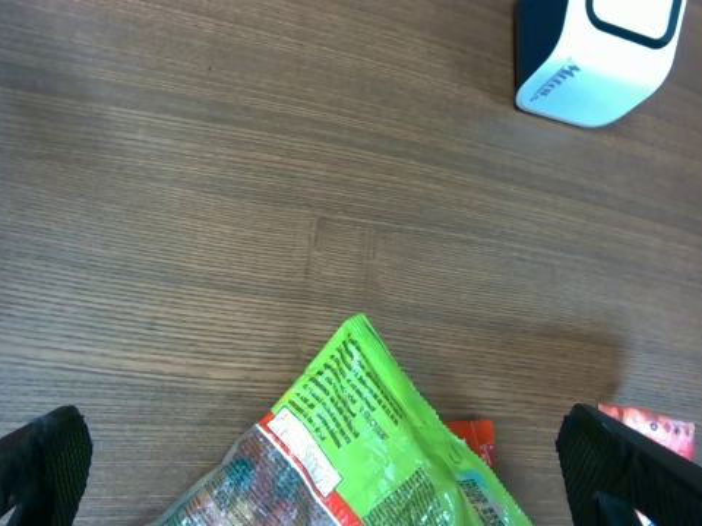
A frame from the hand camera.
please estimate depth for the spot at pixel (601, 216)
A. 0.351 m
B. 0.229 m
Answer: A
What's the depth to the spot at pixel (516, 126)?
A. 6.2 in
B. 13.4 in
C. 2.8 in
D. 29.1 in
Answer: B
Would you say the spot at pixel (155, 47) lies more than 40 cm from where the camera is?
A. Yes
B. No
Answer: B
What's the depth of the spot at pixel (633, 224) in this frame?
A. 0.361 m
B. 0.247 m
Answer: A
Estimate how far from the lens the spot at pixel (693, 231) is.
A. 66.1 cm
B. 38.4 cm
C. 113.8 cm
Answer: B
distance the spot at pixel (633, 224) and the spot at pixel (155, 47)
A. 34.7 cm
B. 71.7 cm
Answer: A
